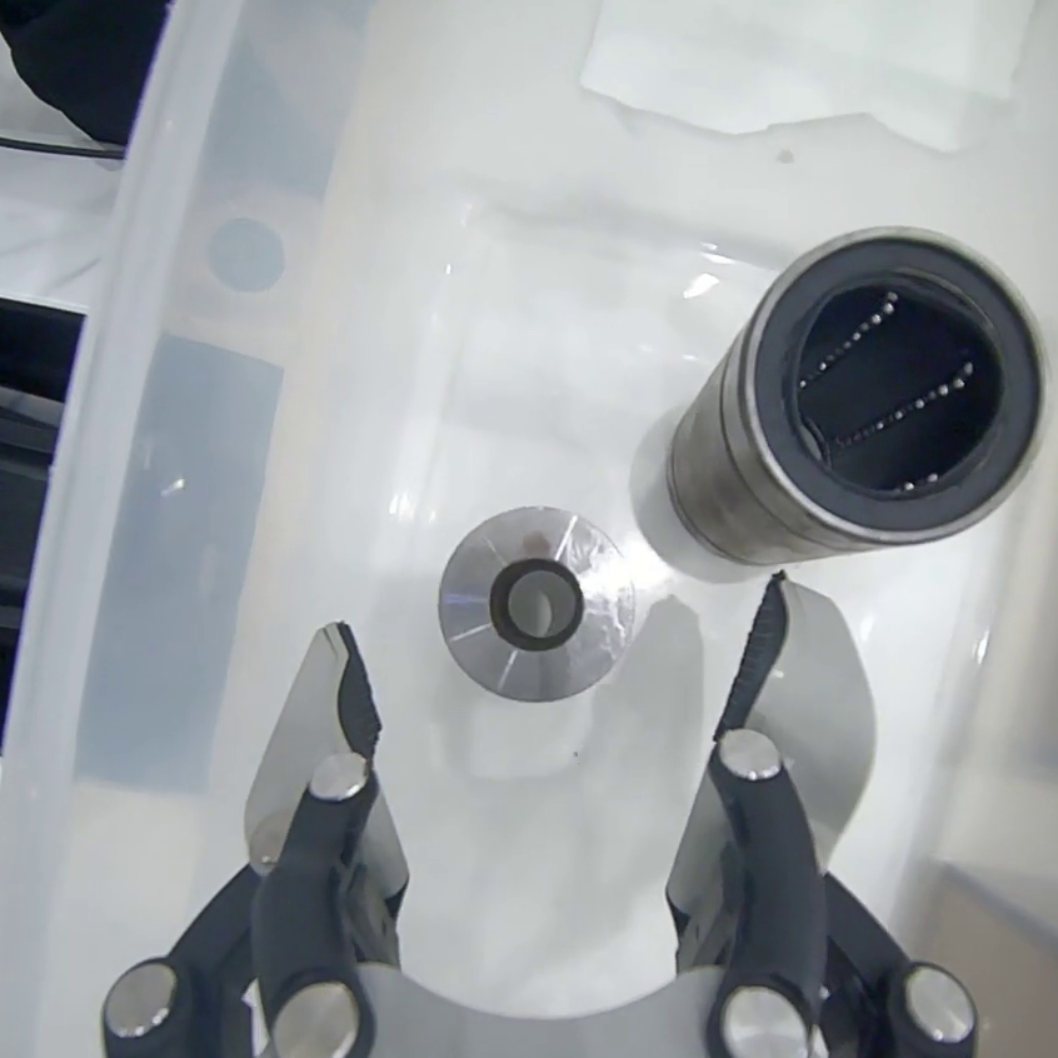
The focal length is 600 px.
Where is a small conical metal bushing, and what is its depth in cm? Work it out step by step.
Position in the image: (537, 600)
Endpoints: (482, 523), (589, 688)
Size in the image = √((589 - 482)² + (688 - 523)²) = 197 px
Real size ≈ 3.7 cm
Depth = focal length × real size / size in the image = 600 × 3.7 / 197 = 11.3 cm
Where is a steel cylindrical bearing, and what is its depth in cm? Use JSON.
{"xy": [857, 414], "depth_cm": 12.2}
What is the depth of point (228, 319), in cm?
16.0
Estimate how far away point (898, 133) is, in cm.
15.7
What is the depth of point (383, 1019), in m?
0.06
